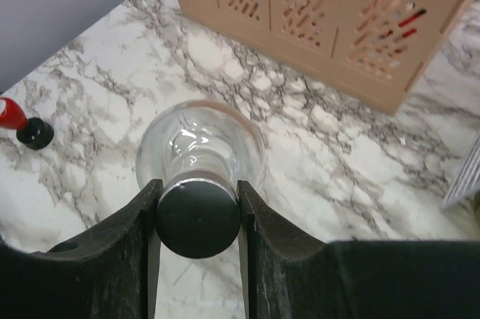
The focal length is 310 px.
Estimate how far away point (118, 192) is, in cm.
36.6
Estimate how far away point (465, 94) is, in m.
0.340
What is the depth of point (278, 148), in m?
0.353
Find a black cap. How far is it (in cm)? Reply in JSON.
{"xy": [198, 222], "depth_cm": 11.3}
